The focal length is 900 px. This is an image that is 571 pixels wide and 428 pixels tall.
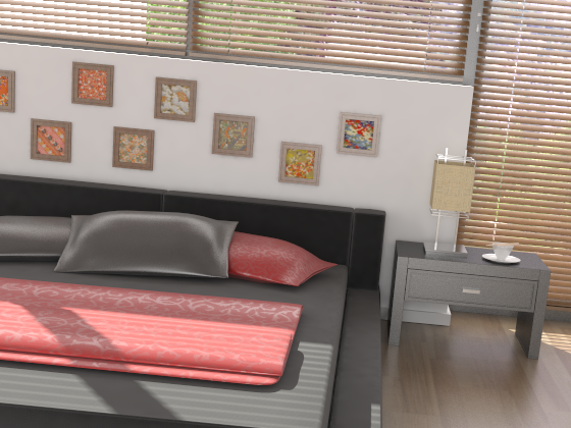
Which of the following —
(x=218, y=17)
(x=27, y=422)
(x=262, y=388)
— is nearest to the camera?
(x=27, y=422)

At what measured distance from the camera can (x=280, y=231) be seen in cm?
438

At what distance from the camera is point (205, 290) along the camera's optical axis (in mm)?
3662

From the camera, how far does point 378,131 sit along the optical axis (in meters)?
4.43

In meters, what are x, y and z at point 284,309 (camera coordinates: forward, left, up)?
(3.32, 0.00, -0.35)

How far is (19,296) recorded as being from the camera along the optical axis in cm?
329

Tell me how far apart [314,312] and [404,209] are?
120cm

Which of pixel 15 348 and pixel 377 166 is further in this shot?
pixel 377 166

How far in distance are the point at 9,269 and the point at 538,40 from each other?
2802mm

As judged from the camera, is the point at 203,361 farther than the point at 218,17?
No

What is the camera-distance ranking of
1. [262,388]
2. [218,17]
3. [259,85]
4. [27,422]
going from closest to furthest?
[27,422] < [262,388] < [259,85] < [218,17]

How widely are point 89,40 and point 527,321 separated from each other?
2.62 meters

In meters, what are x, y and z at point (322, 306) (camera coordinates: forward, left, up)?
(3.56, -0.15, -0.37)

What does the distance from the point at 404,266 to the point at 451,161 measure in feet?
2.19

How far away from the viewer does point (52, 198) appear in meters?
4.46

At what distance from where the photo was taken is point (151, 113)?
14.9ft

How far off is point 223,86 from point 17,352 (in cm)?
211

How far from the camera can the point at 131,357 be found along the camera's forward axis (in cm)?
269

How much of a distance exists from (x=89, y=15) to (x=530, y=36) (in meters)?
2.25

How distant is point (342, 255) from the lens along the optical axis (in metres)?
4.37

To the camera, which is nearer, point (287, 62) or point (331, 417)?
point (331, 417)

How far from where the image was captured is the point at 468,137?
4.67 m

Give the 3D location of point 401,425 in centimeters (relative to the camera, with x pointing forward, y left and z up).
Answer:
(320, -42, -76)
